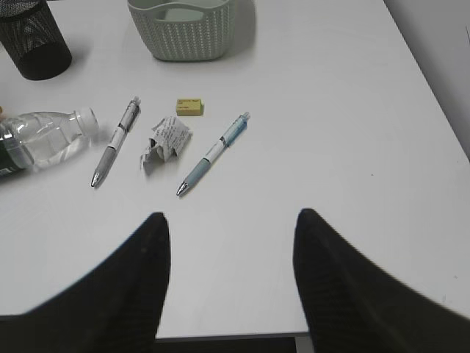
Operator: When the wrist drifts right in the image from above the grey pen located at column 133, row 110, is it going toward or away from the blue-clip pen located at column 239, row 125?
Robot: toward
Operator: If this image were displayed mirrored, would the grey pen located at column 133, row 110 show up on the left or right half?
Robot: right
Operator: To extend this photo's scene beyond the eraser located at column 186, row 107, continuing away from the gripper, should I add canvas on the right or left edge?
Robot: left
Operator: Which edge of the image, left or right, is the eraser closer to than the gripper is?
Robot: left
